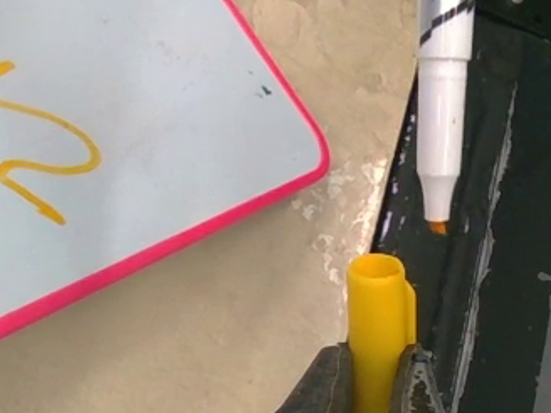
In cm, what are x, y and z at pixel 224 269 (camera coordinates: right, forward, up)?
(-2.5, 38.3, -3.3)

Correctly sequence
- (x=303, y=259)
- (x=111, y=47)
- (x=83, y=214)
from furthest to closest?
(x=303, y=259) → (x=111, y=47) → (x=83, y=214)

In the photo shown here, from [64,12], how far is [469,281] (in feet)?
0.797

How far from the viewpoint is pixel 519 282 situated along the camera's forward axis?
1.332 feet

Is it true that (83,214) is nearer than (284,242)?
Yes

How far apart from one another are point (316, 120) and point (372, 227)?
6.9 cm

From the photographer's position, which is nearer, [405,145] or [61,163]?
[61,163]

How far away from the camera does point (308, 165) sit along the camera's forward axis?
37.2 cm

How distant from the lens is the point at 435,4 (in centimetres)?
12.2

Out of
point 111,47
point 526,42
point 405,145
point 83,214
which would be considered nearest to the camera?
point 83,214

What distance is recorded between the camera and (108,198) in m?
0.281

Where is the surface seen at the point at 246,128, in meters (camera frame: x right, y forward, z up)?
(-0.012, 0.354, 0.037)

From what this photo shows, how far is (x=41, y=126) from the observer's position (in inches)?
11.04

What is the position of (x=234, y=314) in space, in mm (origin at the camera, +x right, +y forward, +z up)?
(-19, 377, -56)

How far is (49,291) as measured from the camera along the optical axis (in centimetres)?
24.7

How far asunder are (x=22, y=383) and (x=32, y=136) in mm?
132

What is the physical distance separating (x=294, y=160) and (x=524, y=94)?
17.4cm

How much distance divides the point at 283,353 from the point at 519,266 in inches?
5.87

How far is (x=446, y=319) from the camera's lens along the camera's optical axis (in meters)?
0.392

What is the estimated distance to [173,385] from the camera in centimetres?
36.2

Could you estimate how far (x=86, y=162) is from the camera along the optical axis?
0.931 ft

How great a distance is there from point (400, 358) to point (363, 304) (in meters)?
0.013

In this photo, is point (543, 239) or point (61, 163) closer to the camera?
point (61, 163)
